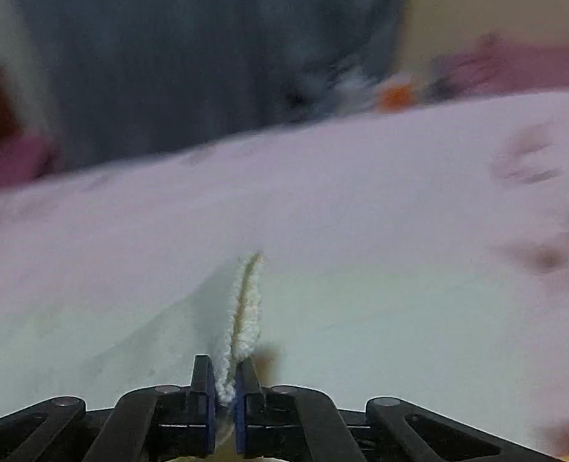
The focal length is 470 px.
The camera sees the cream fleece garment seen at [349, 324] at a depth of 24 cm.
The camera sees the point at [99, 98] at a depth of 138 cm.
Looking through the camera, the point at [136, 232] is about 34 cm away.
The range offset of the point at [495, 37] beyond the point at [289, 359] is 110 cm.
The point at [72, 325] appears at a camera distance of 27 cm.
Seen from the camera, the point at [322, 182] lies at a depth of 35 cm.
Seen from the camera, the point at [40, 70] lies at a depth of 131 cm.
